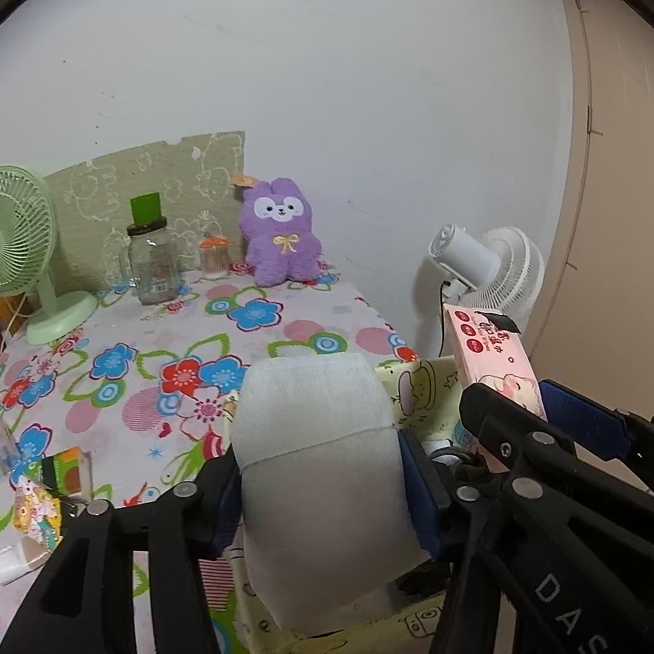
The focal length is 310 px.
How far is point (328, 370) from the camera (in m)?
0.109
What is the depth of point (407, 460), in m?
0.093
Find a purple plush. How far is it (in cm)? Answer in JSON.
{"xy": [274, 214], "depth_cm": 49.9}
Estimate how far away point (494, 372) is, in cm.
12.1
